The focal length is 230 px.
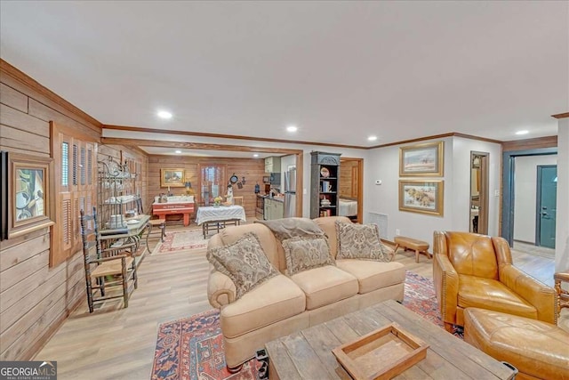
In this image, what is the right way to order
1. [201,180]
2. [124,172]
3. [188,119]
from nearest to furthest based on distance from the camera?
[188,119]
[124,172]
[201,180]

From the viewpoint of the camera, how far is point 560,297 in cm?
245

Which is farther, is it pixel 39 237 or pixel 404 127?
pixel 404 127

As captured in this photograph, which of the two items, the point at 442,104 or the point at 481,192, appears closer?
the point at 442,104

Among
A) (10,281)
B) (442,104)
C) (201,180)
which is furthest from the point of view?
(201,180)

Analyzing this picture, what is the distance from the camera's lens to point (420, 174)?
4551 millimetres

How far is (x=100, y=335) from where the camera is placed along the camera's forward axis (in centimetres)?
215

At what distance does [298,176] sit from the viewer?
5117 mm

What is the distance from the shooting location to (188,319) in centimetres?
243

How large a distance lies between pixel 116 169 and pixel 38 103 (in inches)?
71.7

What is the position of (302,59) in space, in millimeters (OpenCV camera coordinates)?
(127, -910, 1586)

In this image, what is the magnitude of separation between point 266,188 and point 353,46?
7445 millimetres

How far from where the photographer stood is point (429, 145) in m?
4.35

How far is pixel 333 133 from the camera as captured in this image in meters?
4.18

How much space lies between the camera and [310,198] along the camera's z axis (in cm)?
520

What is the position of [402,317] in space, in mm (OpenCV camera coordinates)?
(895, 966, 1730)

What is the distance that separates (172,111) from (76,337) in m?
2.52

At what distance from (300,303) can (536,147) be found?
18.6 ft

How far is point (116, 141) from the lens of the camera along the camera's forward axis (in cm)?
364

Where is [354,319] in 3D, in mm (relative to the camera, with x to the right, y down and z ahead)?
(529, 978, 1728)

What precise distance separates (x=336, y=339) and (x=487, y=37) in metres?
2.07

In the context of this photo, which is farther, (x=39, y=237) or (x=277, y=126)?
(x=277, y=126)

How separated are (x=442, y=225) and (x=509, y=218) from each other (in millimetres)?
2027
